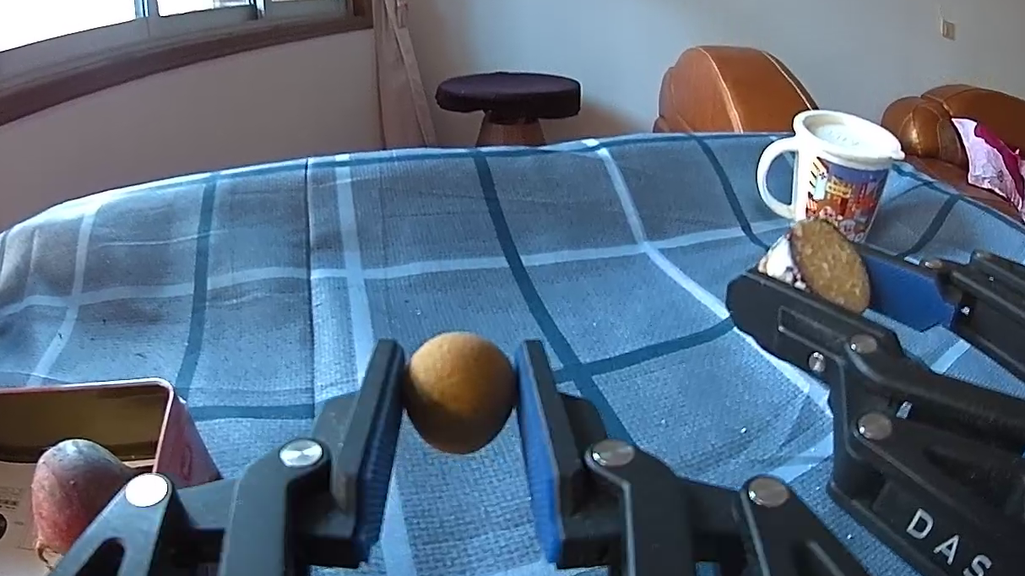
From the camera's view, which side of the reddish fruit at (76,475) should I push, left or right, to slide it toward the small round tan fruit at (461,380)? Return JSON.

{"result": "left"}

Does nudging the reddish fruit at (76,475) on its right side, as the camera sees it, move it closer or farther, relative to the small round tan fruit at (461,380)? Return JSON.

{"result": "farther"}

